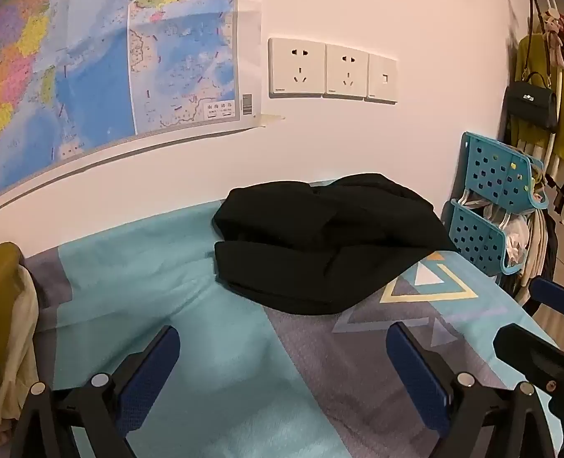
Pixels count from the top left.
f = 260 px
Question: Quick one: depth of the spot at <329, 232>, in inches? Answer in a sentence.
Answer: The spot at <329, 232> has a depth from the camera of 11 in.

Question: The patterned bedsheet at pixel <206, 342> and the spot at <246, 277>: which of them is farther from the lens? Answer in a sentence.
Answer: Of the patterned bedsheet at pixel <206, 342> and the spot at <246, 277>, the camera is farther from the spot at <246, 277>.

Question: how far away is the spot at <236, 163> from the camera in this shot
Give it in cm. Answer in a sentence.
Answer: The distance from the camera to the spot at <236, 163> is 35 cm.

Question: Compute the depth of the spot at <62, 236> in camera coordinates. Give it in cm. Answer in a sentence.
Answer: The spot at <62, 236> has a depth from the camera of 27 cm.

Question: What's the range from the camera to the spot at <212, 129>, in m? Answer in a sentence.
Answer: The spot at <212, 129> is at a depth of 0.31 m.

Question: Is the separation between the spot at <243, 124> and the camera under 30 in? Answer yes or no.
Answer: yes

